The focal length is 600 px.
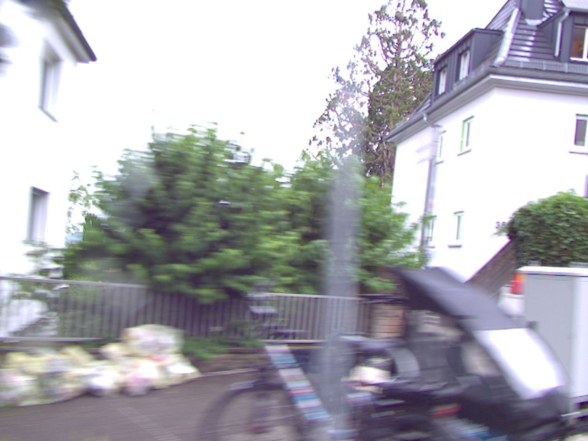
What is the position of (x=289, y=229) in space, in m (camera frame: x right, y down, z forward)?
(-0.07, 0.12, 7.77)

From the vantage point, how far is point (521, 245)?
11.6 metres

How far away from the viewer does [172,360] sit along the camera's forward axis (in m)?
6.31

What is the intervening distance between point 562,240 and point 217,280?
263 inches

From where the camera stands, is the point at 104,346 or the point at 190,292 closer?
the point at 104,346

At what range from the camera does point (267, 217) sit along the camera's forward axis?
27.4 feet

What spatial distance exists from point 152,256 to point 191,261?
0.45 m

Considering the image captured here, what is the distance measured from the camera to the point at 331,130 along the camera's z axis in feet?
8.70

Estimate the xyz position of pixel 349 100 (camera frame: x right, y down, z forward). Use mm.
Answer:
(227, -489, 2640)

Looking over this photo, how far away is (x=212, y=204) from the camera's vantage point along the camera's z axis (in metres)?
7.12

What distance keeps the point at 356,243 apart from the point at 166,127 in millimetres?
3503

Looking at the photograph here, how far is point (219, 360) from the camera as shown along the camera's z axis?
6.88 m

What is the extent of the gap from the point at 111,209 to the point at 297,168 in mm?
3092

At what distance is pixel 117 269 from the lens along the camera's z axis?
22.3 ft

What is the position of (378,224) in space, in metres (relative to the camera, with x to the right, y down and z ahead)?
(1.30, 0.07, 9.67)

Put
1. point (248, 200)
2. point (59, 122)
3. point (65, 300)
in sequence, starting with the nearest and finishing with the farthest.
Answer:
point (65, 300) < point (248, 200) < point (59, 122)

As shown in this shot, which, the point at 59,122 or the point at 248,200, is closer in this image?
the point at 248,200

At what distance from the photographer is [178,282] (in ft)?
22.0

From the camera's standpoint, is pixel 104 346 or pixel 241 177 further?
pixel 241 177

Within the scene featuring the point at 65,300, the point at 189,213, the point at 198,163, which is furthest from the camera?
the point at 198,163

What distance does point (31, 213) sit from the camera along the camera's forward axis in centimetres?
1337

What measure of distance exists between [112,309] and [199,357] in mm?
1200

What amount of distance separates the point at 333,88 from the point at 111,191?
5008 millimetres
